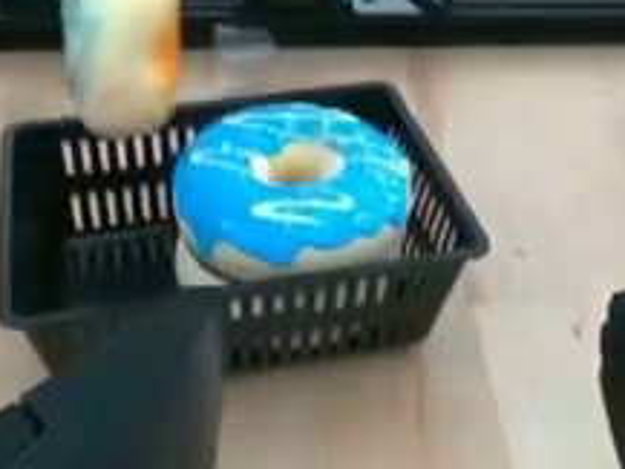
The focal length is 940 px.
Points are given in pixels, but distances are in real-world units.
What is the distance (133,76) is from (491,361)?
16.3 cm

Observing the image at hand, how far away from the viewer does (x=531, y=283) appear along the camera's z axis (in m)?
0.367

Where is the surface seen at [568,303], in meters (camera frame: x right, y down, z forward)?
(0.098, 0.026, 0.359)

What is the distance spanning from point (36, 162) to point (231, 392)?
0.116 meters

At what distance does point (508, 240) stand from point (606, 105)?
130mm

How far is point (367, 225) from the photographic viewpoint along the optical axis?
0.305 m

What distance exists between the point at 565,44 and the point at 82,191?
0.298 m

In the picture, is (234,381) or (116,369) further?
(234,381)

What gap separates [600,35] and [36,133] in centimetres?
32.9

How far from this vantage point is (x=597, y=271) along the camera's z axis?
0.373m

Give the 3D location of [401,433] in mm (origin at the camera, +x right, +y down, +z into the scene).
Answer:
(29, 64, 310)

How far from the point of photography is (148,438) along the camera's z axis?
77mm

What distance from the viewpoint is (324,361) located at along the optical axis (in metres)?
0.332

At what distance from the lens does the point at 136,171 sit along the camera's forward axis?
1.199 ft

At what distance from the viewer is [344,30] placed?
1.672ft

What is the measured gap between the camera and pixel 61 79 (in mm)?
484

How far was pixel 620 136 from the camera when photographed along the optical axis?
1.475 feet

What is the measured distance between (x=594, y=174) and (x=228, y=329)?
20.9 cm

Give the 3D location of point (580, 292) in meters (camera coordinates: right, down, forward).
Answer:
(0.104, 0.022, 0.363)
